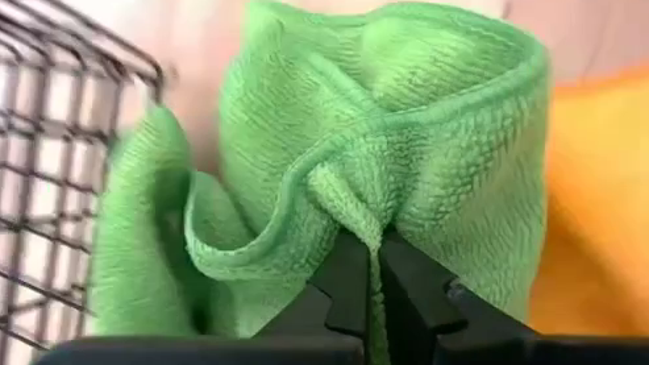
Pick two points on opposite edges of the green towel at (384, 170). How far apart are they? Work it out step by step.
Real size ~ 11.4 cm
Opposite edges: (112, 165), (542, 173)
Apparent size = sqrt((542 - 112)**2 + (173 - 165)**2) = 430 px
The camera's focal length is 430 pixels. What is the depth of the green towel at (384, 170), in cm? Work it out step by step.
Distance = focal length * real size / apparent size = 430 * 11.4 / 430 = 11.4 cm
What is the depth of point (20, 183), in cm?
21.7
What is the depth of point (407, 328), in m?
0.07
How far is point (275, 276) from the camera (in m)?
0.10
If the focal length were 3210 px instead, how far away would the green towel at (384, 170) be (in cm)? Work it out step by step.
Distance = focal length * real size / apparent size = 3210 * 11.4 / 430 = 85.1 cm
